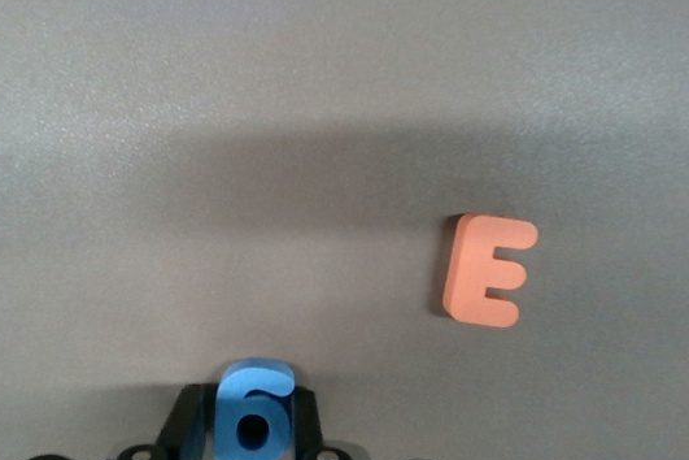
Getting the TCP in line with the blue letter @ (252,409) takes 0.1 in to the right and 0.5 in up.
